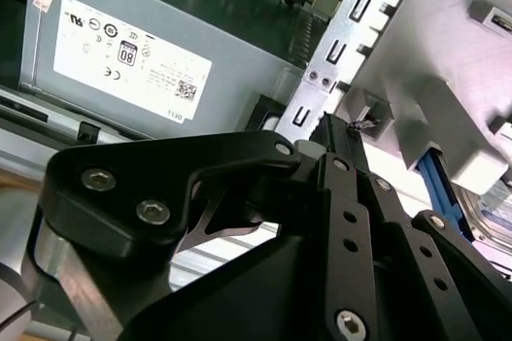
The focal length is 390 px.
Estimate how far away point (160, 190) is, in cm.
7.9
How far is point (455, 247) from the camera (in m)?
0.109
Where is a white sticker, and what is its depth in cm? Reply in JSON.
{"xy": [105, 52], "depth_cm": 19.9}
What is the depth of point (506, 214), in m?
0.313
